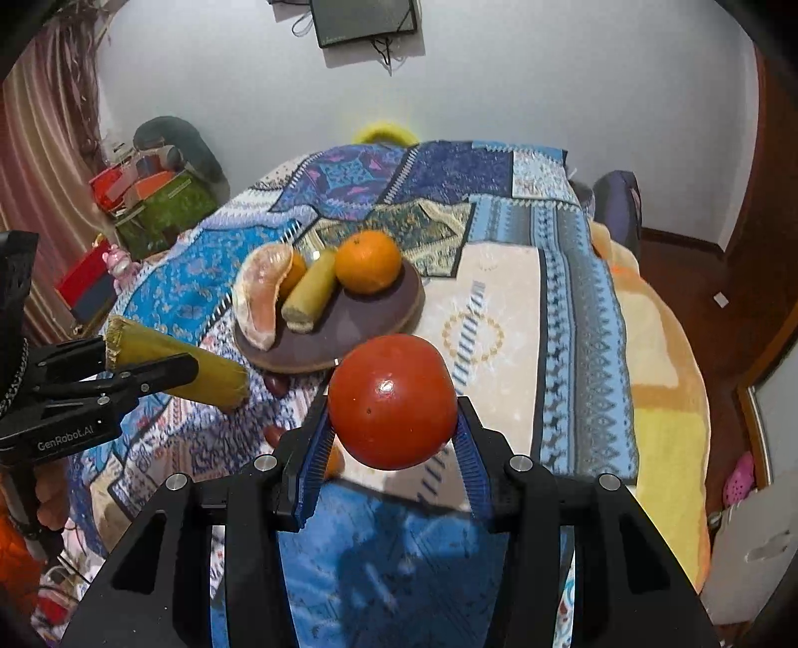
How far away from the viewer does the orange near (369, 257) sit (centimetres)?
28.2 cm.

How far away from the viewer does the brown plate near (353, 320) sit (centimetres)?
29.2 cm.

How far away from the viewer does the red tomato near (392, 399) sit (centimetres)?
9.4 cm.

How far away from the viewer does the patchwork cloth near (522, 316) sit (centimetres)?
26.4 cm.

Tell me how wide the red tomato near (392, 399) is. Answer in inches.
1.7 in.

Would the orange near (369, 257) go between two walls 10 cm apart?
Yes.

